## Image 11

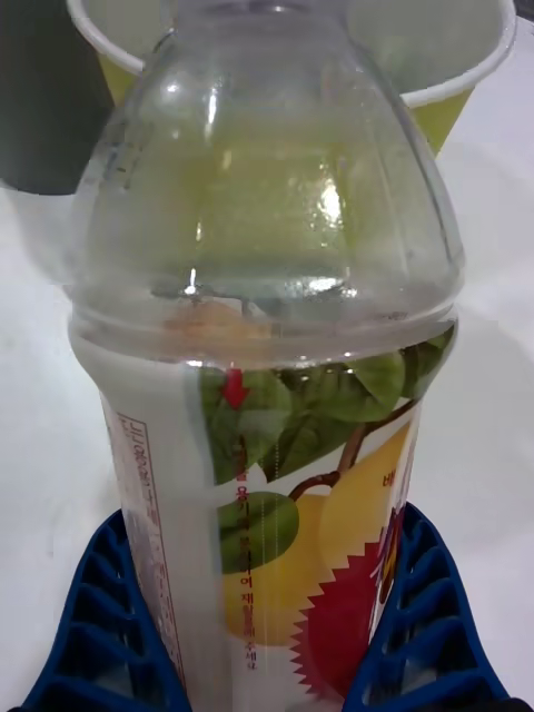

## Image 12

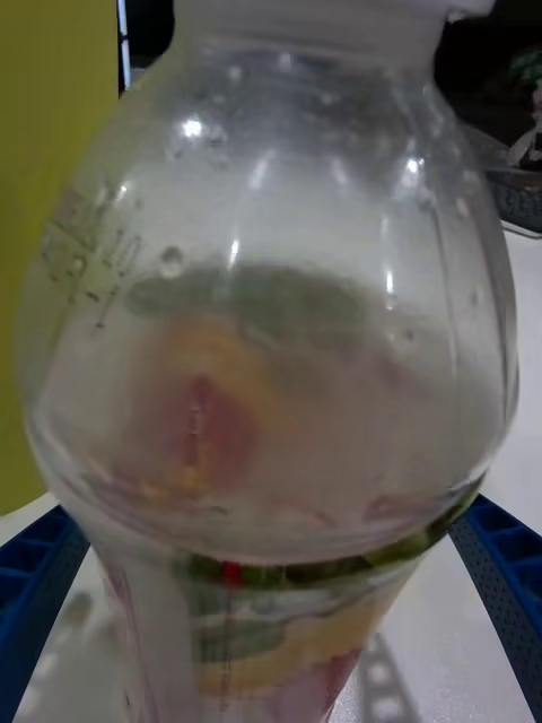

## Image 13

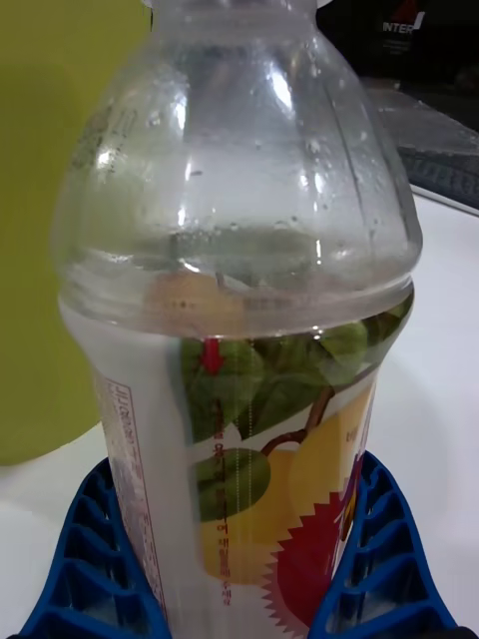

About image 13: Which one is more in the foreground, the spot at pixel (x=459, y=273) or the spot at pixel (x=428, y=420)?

the spot at pixel (x=428, y=420)

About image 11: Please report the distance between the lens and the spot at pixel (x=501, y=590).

11.3 in

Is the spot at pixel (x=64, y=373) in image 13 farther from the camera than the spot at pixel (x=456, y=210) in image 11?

no

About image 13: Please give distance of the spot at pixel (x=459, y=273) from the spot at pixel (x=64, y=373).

15.4 in

